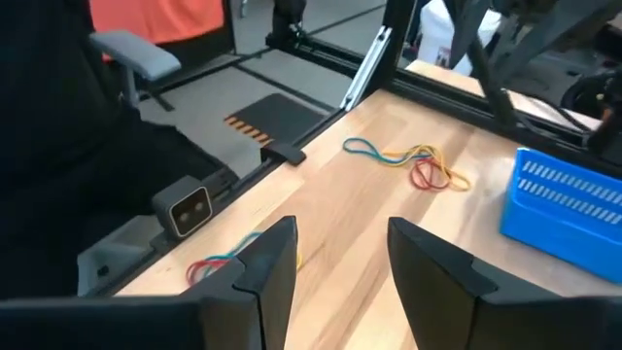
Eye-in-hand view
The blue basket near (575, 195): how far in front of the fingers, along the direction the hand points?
Around 25.4 cm
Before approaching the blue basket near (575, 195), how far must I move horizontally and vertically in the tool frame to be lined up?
Right: 31.2 cm, down: 10.1 cm
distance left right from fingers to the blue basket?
Right: 31.2 cm
